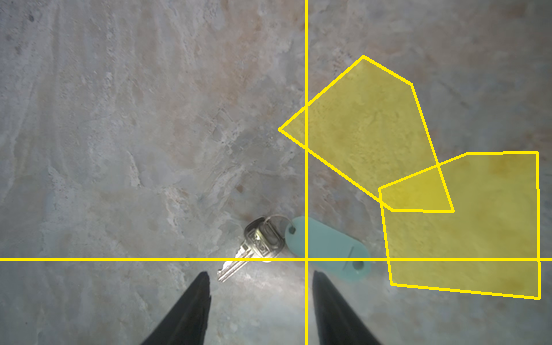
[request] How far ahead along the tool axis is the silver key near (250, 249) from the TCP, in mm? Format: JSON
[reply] {"result_mm": 30}
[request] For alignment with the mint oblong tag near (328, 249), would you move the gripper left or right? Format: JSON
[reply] {"result": "right"}
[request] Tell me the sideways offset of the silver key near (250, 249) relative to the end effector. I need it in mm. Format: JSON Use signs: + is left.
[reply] {"left_mm": 10}
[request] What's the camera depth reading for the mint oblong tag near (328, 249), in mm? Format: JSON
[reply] {"result_mm": 116}
